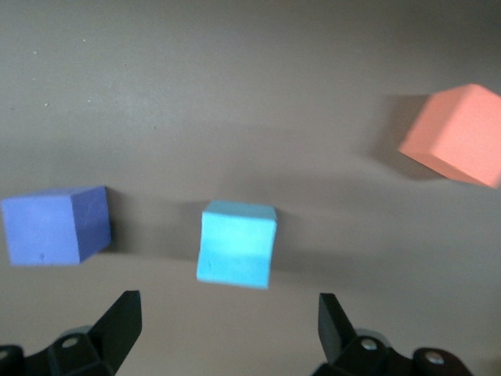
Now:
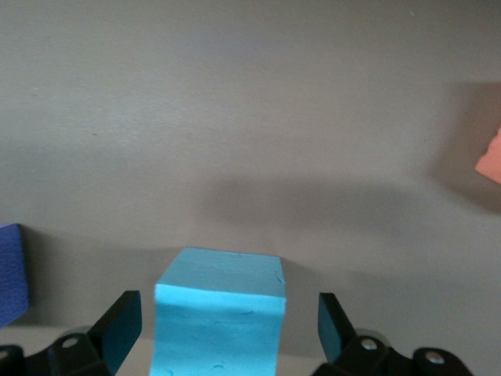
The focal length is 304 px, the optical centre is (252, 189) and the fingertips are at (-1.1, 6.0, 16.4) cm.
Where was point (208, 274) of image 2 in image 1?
[231, 211]
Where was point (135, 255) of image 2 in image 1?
[182, 205]
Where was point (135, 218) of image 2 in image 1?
[182, 182]
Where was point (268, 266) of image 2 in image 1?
[267, 210]
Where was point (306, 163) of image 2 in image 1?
[291, 147]
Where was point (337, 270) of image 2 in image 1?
[311, 216]
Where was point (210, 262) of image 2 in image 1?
[231, 206]
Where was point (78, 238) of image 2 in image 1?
[144, 195]
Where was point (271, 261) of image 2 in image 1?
[268, 208]
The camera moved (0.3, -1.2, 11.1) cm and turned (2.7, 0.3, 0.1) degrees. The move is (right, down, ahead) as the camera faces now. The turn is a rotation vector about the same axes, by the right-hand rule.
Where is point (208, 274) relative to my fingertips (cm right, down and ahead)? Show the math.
Match in image 1: (231, 211)
Lens distortion: small
With the camera's turn undone = (231, 211) rotated by (-2.7, -0.3, -0.1) degrees = (229, 226)
Shift in y = 226 - 274 = -48 px
Pixels from centre = 226 - 189 = 37 px
Depth = (focal length * move down - pixels from centre * move ahead) / shift = (304 * (-1.2) - 37 * 11.1) / (-48) = (-364.8 - 410.7) / (-48) = -775.5 / (-48) = 16.2 cm
Right of the camera = (x - centre x) * depth / focal length = (208 - 252) * 16.2 / 304 = -2.3 cm
Down from the camera = (y - centre y) * depth / focal length = (274 - 189) * 16.2 / 304 = 4.5 cm
Offset = (right, down, depth) - fingertips = (-2.3, 4.5, 16.2) - (-1.1, 6.0, 16.4) = (-1.2, -1.5, -0.2) cm
Would closing now pinch that exact spot? maybe
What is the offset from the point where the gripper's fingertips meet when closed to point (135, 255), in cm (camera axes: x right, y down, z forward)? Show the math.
Match in image 1: (182, 205)
Lens distortion: small
With the camera's turn undone = (182, 205) rotated by (-2.7, -0.3, -0.1) degrees = (180, 220)
Shift in x = 180 - 135 = 45 px
Pixels from centre = 180 - 252 = -72 px
Depth = (focal length * move right - pixels from centre * move ahead) / shift = (304 * 0.3 - (-72) * 11.1) / 45 = (91.2 - (-799.2)) / 45 = 890.4 / 45 = 19.8 cm
Right of the camera = (x - centre x) * depth / focal length = (135 - 252) * 19.8 / 304 = -7.6 cm
Down from the camera = (y - centre y) * depth / focal length = (255 - 189) * 19.8 / 304 = 4.3 cm
Offset = (right, down, depth) - fingertips = (-7.6, 4.3, 19.8) - (-1.1, 6.0, 16.4) = (-6.5, -1.7, 3.4) cm
Would closing now pinch that exact spot? no
